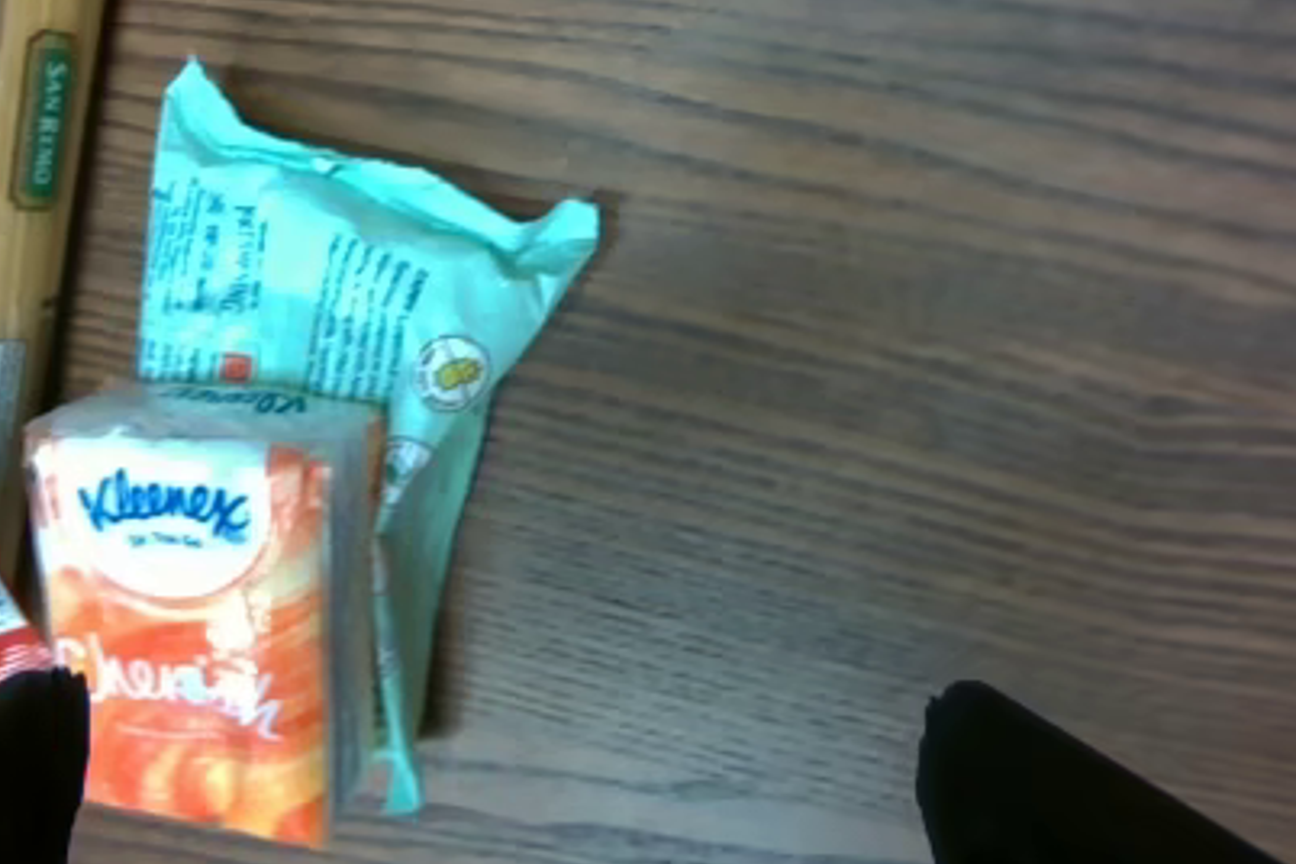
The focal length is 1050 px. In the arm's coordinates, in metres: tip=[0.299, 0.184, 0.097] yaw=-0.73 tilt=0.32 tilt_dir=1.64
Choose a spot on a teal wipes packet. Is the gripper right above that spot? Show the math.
Teal wipes packet: pixel (346, 285)
Going straight down, the gripper lands at: (638, 421)
Error right in the picture ≈ -0.045 m
Error up in the picture ≈ 0.028 m
Picture right, in the arm's axes = (cos(yaw), sin(yaw)) = (cos(-0.73), sin(-0.73)) = (0.745, -0.667)
Picture up, in the arm's axes = (-sin(yaw), cos(yaw)) = (0.667, 0.745)
Move = error right · picture right + error up · picture up = -0.045 · (0.745, -0.667) + 0.028 · (0.667, 0.745) = (-0.015, 0.051) m
Target = tip + move = (0.299, 0.184) + (-0.015, 0.051) = (0.284, 0.235) m
Distance to move = √((-0.015)² + 0.051²) = 0.053 m
Lined up (within 0.02 m)? 0.053 ≥ 0.02, so no
